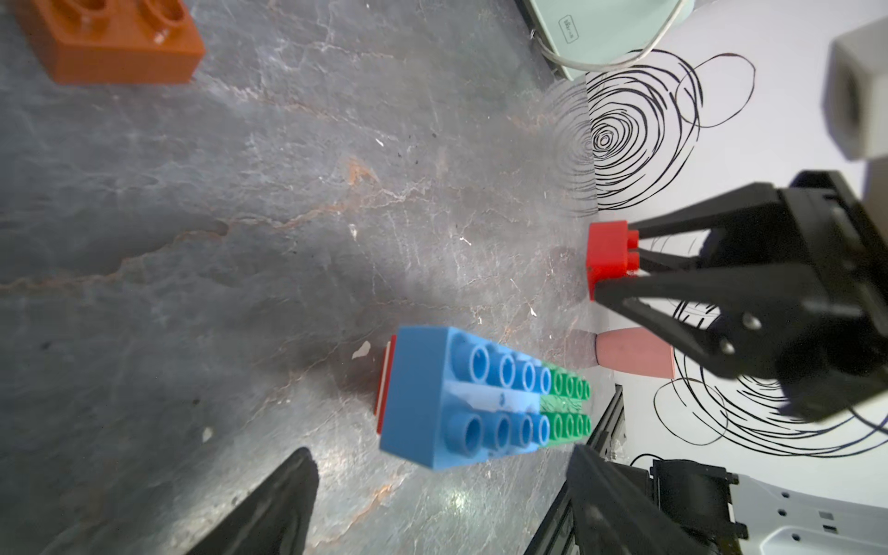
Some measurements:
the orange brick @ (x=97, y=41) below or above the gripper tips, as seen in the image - above
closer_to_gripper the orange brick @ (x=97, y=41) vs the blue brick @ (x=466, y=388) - the blue brick
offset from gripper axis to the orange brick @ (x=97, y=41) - left by 0.082 m, then up by 0.103 m
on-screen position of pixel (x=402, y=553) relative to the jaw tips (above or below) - below
